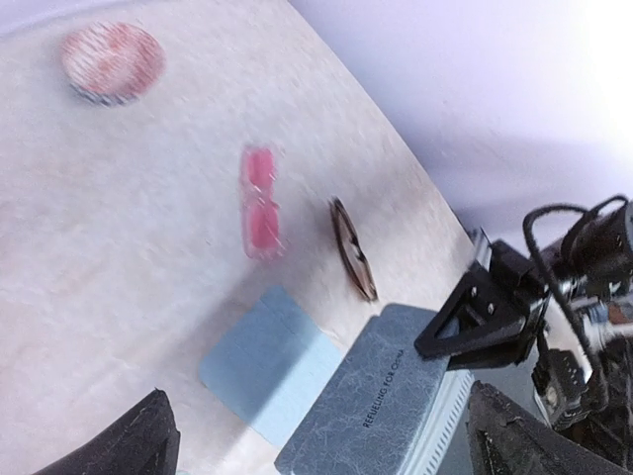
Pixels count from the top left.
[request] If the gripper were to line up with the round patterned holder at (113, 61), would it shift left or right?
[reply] Left for the round patterned holder at (113, 61).
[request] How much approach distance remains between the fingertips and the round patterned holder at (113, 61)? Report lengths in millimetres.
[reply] About 327 mm, forward only.
